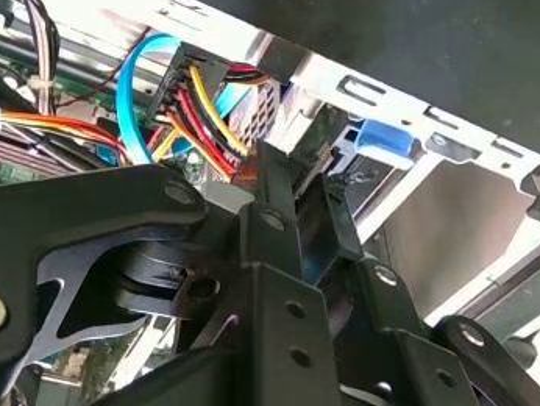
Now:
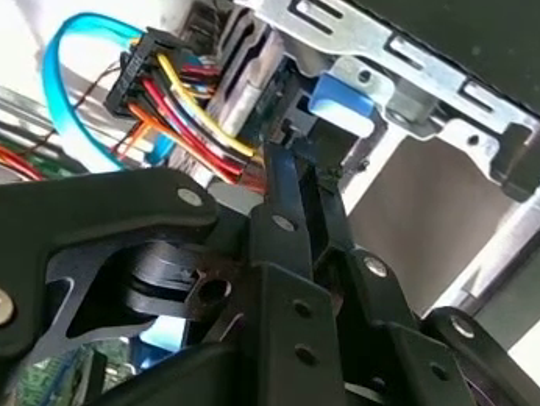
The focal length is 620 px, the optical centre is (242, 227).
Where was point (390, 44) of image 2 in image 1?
[430, 110]
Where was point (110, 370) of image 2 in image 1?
hidden
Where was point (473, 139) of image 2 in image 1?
[506, 165]
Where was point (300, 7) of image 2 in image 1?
[347, 86]
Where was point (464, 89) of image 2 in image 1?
[497, 141]
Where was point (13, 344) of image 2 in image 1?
on the gripper
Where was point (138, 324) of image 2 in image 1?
on the gripper
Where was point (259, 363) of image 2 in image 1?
on the gripper
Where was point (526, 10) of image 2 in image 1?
out of view
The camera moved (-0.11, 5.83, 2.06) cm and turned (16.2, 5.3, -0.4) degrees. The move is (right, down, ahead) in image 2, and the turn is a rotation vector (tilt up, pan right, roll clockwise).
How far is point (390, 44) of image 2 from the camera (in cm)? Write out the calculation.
Match in image 1: (430, 110)
Lens distortion: small
Without the rotation = (430, 110) rotated by (-16.2, -5.3, 0.4) degrees = (367, 289)
Disparity in y = 289 − 44 = 245 px
Pixels from centre = 289 − 227 = 62 px
Depth = (focal length × move down − pixels from centre × move ahead) / disparity = (620 × 5.83 − 62 × 2.06) / 245 = (3614.6 − 127.72) / 245 = 3486.88 / 245 = 14.2 cm
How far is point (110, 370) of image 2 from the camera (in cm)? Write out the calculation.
Match in image 1: hidden, so can't triangulate
Depth by eye ≈ 39.3 cm
